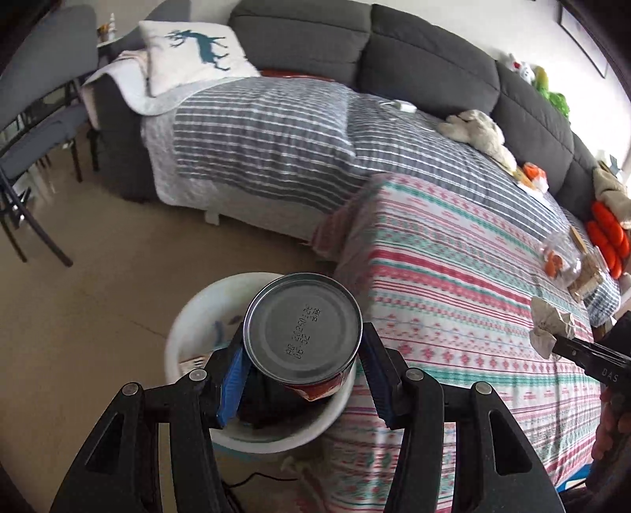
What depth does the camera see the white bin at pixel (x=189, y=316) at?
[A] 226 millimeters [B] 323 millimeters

[A] 226 millimeters

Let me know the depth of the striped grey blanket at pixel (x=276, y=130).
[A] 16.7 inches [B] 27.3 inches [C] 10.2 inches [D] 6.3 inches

[A] 16.7 inches

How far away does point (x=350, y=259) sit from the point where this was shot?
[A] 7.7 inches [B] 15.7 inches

[B] 15.7 inches

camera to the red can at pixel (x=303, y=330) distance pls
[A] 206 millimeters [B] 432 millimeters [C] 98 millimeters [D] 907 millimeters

[C] 98 millimeters

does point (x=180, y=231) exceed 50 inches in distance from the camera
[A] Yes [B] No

[B] No

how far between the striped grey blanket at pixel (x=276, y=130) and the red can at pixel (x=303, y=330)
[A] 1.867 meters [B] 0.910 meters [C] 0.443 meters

[C] 0.443 meters

